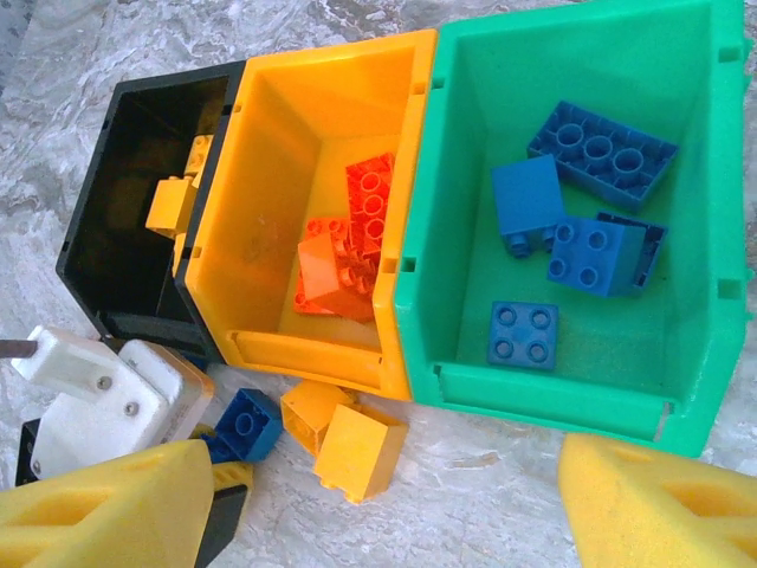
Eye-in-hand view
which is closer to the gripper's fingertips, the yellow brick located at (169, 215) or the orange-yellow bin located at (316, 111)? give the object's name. the orange-yellow bin
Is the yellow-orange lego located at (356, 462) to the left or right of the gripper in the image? left
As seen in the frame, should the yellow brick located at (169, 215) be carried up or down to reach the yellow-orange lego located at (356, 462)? down
